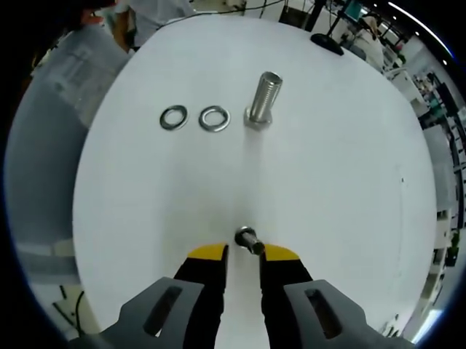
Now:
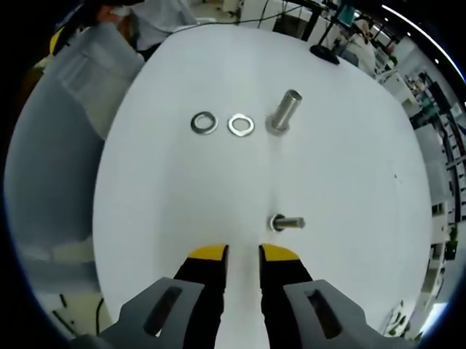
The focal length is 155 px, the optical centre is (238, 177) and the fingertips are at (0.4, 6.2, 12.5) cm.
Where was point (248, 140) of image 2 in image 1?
[223, 135]
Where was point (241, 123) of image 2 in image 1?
[215, 117]
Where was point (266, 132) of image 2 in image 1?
[244, 126]
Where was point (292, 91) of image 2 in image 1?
[269, 74]
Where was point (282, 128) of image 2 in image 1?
[263, 120]
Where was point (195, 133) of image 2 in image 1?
[164, 129]
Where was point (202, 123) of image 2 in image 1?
[173, 117]
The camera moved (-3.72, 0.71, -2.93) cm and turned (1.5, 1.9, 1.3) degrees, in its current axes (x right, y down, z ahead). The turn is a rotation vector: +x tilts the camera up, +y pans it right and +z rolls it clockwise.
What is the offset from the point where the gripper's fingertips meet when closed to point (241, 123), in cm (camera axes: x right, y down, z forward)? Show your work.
In image 1: (215, 117)
Lens distortion: small
Without the rotation = (215, 117) rotated by (-1.5, -1.9, -1.3) degrees = (209, 122)
Shift in x = 209 - 241 = -32 px
Pixels from centre = 209 - 238 = -29 px
Depth = (focal length * move right - pixels from centre * move ahead) / shift = (155 * (-3.72) - (-29) * (-2.93)) / (-32) = (-576.6 - 84.97) / (-32) = -661.57 / (-32) = 20.7 cm
Right of the camera ~ 0.4 cm
Down from the camera ~ -7.5 cm
Offset = (right, down, depth) - fingertips = (0.4, -7.5, 20.7) - (0.4, 6.2, 12.5) = (0.0, -13.7, 8.2) cm
Would the fingertips close on that exact spot? no
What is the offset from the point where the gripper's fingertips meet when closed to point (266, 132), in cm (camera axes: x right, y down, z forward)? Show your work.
In image 1: (244, 126)
Lens distortion: small
Without the rotation = (244, 126) rotated by (-1.5, -1.9, -1.3) degrees = (238, 130)
Shift in x = 238 - 266 = -28 px
Pixels from centre = 238 - 238 = 0 px
Depth = (focal length * move right - pixels from centre * move ahead) / shift = (155 * (-3.72) - 0 * (-2.93)) / (-28) = (-576.6 - 0) / (-28) = -576.6 / (-28) = 20.6 cm
Right of the camera ~ 3.8 cm
Down from the camera ~ -6.2 cm
Offset = (right, down, depth) - fingertips = (3.8, -6.2, 20.6) - (0.4, 6.2, 12.5) = (3.4, -12.4, 8.1) cm
Would the fingertips close on that exact spot? no
